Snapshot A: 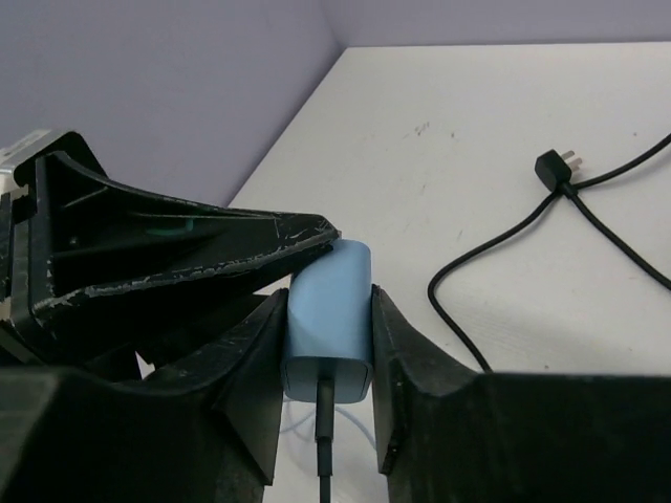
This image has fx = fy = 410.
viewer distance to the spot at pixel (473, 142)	20 in
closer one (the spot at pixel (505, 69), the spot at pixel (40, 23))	The spot at pixel (40, 23)
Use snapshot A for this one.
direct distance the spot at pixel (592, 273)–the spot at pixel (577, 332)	2 in
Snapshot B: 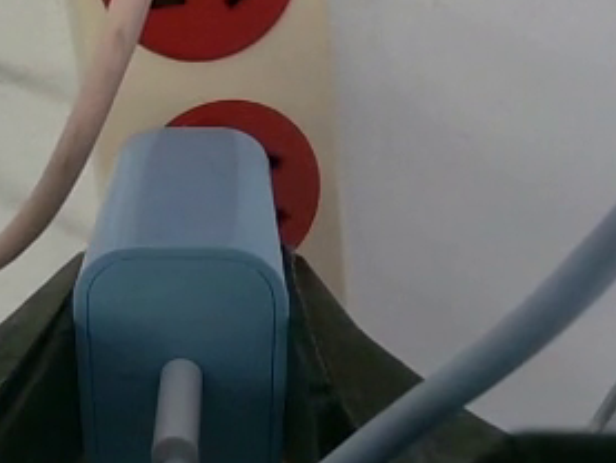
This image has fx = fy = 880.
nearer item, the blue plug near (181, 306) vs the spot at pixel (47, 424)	The spot at pixel (47, 424)
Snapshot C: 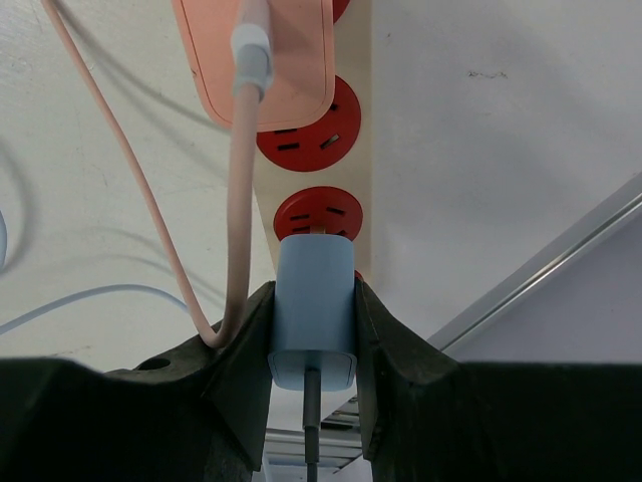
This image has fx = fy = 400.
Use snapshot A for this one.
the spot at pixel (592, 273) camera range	15 in
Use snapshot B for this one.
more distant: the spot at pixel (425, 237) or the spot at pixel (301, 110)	The spot at pixel (425, 237)
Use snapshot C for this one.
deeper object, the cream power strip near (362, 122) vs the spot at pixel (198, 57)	The cream power strip near (362, 122)
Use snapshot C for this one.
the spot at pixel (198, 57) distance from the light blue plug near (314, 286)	3 in
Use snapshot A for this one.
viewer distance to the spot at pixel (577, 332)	14 in
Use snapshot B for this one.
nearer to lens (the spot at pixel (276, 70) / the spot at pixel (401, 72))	The spot at pixel (276, 70)
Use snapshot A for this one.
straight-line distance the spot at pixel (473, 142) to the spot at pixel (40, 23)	20 in
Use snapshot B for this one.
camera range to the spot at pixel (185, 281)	4 in
